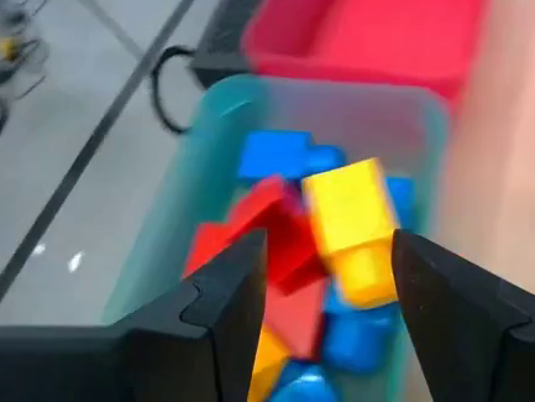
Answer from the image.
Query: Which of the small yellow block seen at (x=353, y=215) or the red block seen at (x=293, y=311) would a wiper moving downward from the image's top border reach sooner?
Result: the small yellow block
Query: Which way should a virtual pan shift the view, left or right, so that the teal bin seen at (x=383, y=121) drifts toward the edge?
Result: left
